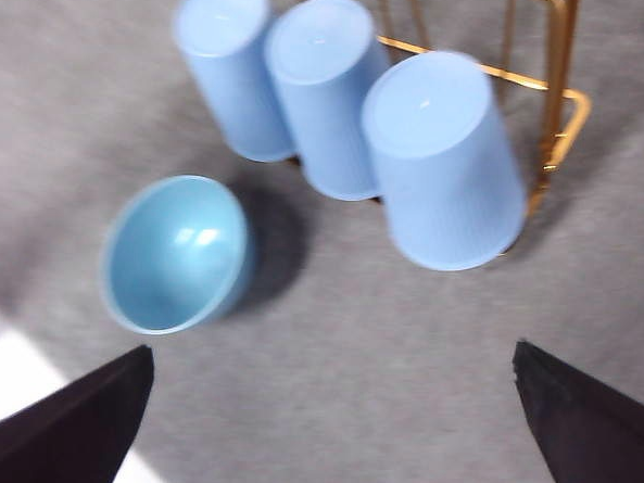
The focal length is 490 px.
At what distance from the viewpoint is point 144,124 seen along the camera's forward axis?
49.4 centimetres

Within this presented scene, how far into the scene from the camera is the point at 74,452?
92 millimetres

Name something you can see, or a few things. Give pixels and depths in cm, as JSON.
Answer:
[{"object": "bowl", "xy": [175, 254], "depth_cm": 41.1}]

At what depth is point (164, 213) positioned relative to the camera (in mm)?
397

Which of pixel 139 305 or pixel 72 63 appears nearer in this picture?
pixel 139 305

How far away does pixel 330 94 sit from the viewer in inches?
9.75

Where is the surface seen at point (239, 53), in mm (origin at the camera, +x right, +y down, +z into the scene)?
(-46, -105, 276)

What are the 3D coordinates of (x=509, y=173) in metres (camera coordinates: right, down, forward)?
(0.095, -0.035, 0.246)

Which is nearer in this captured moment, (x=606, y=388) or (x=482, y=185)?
(x=606, y=388)

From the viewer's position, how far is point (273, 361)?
367 millimetres

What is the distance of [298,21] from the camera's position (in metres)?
0.26

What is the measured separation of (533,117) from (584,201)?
2.83 inches

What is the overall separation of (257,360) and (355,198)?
0.476 ft

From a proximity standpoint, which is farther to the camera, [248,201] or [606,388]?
[248,201]

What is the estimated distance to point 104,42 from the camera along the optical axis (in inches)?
21.99

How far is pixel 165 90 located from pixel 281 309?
26.9 centimetres

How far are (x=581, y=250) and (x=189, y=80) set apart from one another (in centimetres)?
38.4

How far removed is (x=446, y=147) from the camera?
8.05 inches
